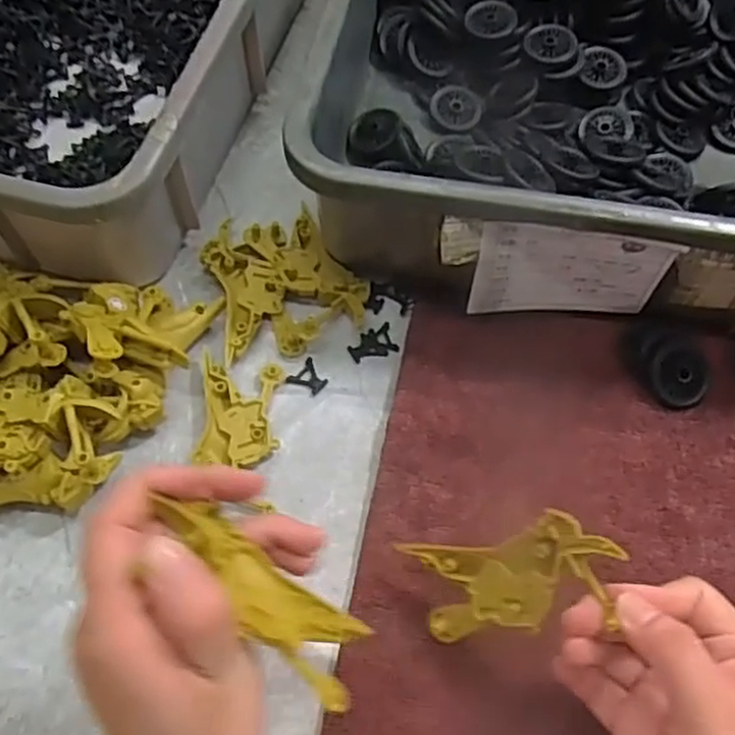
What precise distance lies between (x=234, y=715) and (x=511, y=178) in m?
0.32

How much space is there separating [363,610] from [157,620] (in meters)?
0.15

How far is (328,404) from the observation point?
425 millimetres

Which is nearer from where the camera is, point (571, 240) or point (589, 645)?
point (589, 645)

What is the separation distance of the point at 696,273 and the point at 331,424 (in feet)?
0.73

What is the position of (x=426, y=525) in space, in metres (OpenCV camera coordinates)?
(0.032, 0.084, 0.384)

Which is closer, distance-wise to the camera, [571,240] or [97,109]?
[571,240]

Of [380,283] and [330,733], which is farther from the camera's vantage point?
[380,283]

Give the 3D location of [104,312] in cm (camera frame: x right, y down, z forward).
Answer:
(-14.7, -3.1, 41.4)

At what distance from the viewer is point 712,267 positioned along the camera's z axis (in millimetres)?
396

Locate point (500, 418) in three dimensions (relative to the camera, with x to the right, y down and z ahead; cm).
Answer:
(7.6, 2.9, 41.3)

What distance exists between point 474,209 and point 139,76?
310 mm

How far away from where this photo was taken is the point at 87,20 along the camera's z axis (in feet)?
1.83

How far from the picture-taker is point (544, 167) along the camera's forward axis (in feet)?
1.44

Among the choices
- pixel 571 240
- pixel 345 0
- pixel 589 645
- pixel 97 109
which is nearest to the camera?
pixel 589 645

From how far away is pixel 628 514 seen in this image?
1.245ft

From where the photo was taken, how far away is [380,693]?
0.34 m

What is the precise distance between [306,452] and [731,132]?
381 millimetres

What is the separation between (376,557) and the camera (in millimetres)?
374

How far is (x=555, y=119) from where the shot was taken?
1.671 ft

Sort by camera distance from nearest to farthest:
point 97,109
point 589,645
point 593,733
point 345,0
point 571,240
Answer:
point 589,645 < point 593,733 < point 571,240 < point 345,0 < point 97,109

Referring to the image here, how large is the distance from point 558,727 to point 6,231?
39.4 centimetres

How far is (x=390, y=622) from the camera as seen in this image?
0.36 m
